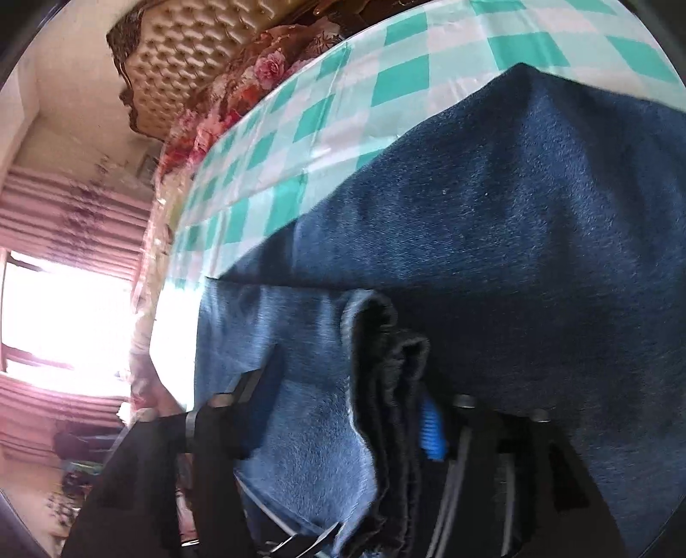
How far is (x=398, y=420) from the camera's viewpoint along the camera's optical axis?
8.8 centimetres

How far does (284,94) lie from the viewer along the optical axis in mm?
333

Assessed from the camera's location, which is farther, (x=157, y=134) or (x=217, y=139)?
(x=157, y=134)

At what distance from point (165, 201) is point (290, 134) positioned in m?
0.880

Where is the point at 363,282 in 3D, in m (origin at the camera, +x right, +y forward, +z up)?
(0.009, 0.136, 0.001)

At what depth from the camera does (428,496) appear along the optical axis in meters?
0.079

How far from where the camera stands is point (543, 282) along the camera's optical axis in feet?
0.251

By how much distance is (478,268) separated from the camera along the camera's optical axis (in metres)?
0.096

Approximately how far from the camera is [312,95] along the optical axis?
26.6 centimetres

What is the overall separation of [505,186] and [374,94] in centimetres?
16.5

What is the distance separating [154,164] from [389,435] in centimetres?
309.0

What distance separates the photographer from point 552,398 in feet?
0.224

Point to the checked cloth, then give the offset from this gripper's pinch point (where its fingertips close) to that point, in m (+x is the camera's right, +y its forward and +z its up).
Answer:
(343, 107), offset (-0.003, 0.084, 0.207)

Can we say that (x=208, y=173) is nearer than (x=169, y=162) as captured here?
Yes

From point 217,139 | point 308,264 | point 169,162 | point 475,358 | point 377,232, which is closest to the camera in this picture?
point 475,358

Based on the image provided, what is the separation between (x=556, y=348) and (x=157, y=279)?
93.8cm

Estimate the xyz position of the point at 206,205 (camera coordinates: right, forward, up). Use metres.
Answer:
(-0.275, 0.454, 0.156)

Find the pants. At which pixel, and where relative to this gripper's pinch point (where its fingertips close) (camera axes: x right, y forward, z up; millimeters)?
(386, 386), offset (14, -38, -1)

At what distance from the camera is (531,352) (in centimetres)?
7.8
